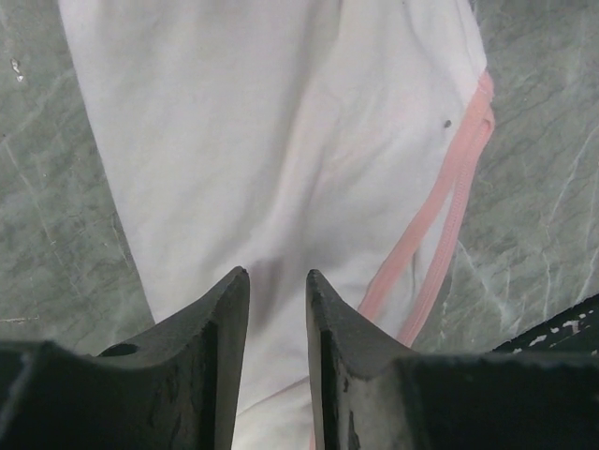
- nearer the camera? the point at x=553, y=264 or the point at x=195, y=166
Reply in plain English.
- The point at x=195, y=166, by the look of it.
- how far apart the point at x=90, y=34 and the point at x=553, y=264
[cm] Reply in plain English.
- Just about 23.4 cm.
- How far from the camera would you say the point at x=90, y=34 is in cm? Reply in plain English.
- 13.9 cm.
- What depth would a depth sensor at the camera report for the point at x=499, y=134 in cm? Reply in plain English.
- Roughly 18.4 cm from the viewpoint.
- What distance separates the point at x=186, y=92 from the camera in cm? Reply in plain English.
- 14.8 cm from the camera.
